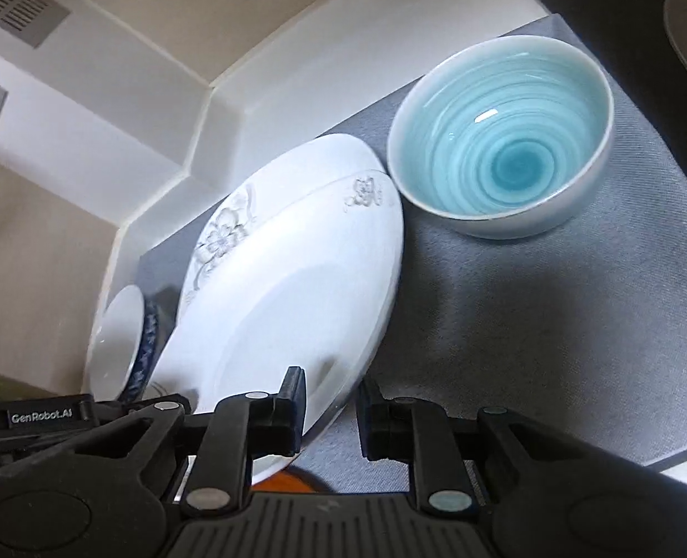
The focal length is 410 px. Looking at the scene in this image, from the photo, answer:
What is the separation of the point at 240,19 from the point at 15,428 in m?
0.440

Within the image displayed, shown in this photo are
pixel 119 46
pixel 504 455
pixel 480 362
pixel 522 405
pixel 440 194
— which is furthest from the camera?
pixel 119 46

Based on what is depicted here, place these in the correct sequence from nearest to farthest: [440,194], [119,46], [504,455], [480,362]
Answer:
[504,455], [480,362], [440,194], [119,46]

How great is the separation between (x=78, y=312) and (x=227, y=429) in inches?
16.55

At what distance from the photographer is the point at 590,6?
0.734 feet

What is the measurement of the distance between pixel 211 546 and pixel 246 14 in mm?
481

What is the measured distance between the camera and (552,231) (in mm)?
195

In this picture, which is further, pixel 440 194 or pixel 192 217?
pixel 192 217

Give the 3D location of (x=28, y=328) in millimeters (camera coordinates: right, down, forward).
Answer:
(-329, 52, 343)

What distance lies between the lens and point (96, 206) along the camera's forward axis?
17.11 inches

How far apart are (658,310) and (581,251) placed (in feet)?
0.164

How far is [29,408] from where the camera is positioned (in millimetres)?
167

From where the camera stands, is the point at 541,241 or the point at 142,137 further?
the point at 142,137

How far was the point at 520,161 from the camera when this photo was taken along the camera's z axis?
0.220 m

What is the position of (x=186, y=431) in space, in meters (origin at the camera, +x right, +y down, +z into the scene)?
(-0.035, 0.034, 0.084)

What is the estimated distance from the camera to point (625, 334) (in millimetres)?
154

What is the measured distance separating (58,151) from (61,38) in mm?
123

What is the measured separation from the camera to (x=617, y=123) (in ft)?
0.604

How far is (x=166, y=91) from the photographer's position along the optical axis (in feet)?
1.331

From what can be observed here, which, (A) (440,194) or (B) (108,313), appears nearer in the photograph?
(A) (440,194)

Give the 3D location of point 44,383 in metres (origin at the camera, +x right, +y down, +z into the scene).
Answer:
(-0.310, 0.109, 0.341)

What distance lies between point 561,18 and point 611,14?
41 millimetres

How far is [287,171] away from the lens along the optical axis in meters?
0.313
